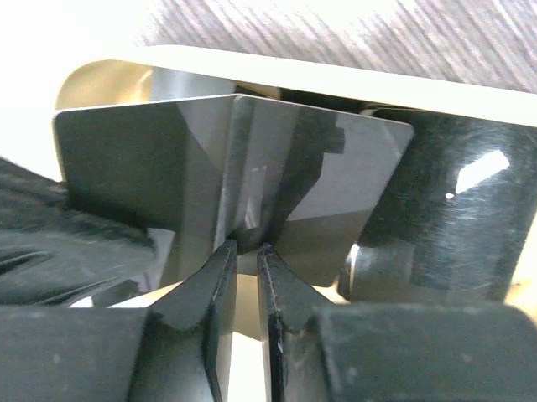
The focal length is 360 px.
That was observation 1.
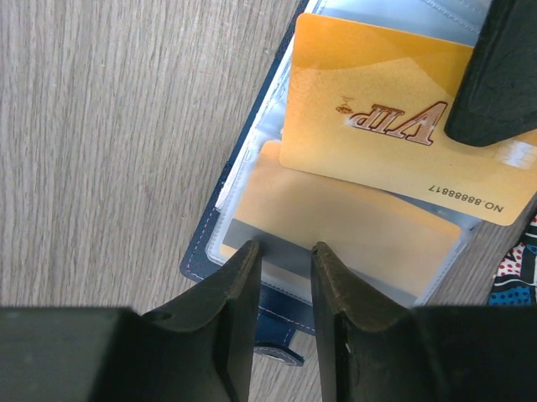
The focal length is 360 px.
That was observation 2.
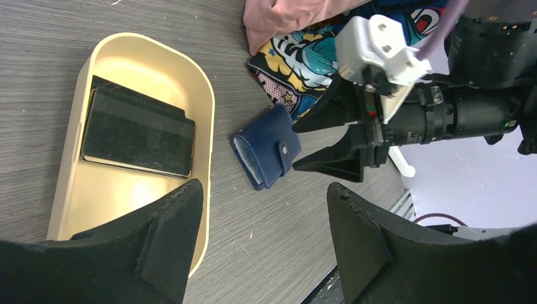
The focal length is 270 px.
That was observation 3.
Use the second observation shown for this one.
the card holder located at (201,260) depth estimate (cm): 17
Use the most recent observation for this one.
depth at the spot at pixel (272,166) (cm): 33
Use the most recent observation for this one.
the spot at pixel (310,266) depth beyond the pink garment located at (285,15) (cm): 9
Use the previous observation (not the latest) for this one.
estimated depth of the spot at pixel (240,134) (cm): 14
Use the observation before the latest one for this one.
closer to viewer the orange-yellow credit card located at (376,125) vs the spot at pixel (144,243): orange-yellow credit card located at (376,125)
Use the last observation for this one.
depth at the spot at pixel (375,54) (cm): 18
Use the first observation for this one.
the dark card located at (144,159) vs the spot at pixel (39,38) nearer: dark card located at (144,159)
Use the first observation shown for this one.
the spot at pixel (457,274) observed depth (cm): 13
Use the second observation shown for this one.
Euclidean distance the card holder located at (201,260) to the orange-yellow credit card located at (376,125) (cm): 10
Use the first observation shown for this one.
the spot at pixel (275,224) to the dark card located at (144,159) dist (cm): 5
